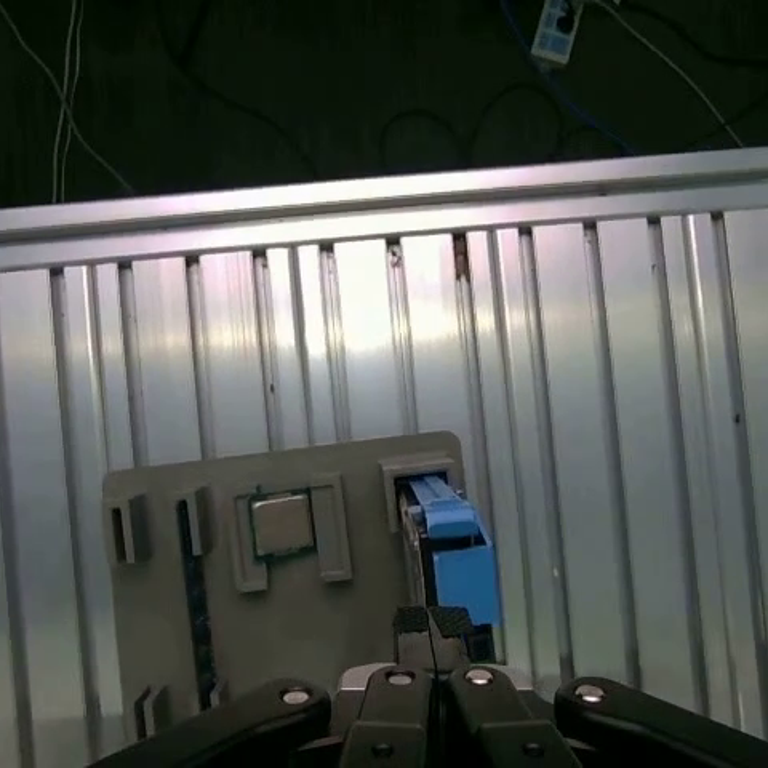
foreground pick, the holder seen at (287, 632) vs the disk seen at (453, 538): the disk
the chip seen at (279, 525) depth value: 14 in
